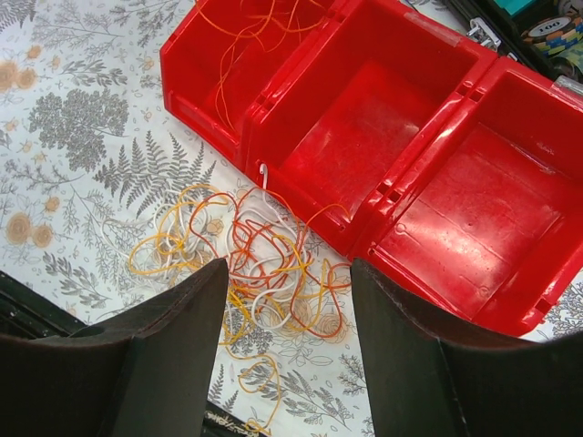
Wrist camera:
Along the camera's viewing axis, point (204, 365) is 11.1 centimeters out.
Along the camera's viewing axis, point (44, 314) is 41.0 centimeters out.
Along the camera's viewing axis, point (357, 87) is 34.7 centimeters out.
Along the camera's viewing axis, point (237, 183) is 36.9 centimeters out.
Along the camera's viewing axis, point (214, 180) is 37.6 centimeters out.
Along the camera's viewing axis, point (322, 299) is 32.8 centimeters out.
